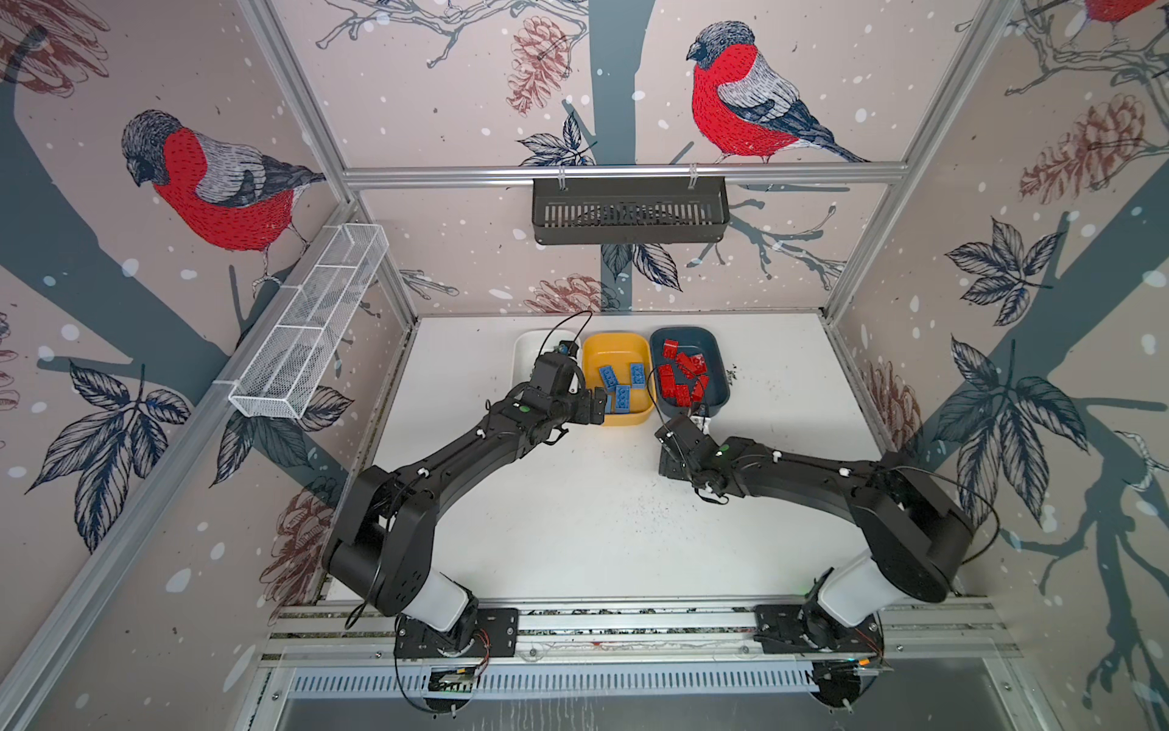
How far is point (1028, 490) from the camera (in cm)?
68.9
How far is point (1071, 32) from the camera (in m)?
0.620
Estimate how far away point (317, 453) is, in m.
0.884
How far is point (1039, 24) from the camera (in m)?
0.670
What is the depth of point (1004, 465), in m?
0.730
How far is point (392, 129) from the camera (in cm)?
90.1
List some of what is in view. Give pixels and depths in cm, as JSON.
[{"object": "white wire mesh basket", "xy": [279, 381], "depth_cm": 70.7}, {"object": "black wire shelf basket", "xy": [596, 211], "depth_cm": 108.1}, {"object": "aluminium front rail", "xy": [940, 628], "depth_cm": 75.8}]
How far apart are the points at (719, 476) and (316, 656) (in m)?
0.729
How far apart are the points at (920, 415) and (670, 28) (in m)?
0.904
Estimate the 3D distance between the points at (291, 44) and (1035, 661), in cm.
162.0
